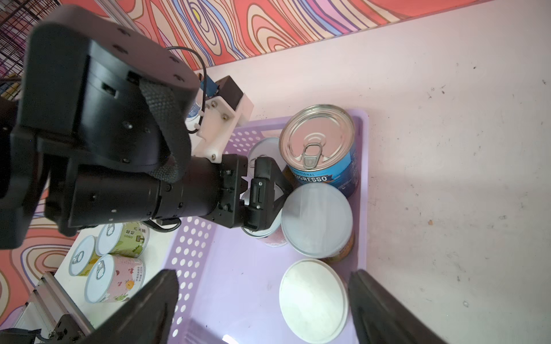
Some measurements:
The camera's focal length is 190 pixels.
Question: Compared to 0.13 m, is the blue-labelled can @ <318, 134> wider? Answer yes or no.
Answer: No

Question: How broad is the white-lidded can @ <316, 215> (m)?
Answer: Around 0.077 m

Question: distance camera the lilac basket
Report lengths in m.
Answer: Around 0.317 m

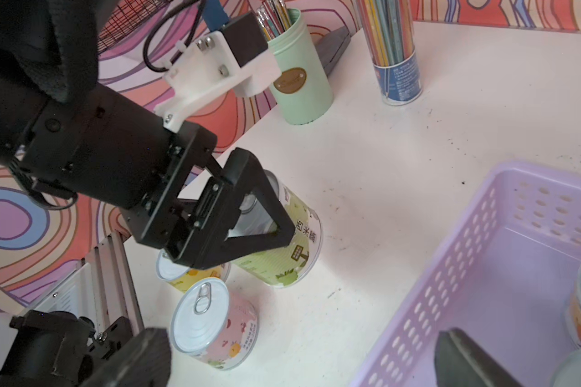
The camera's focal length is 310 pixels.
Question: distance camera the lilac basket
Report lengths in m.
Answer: Around 0.289 m

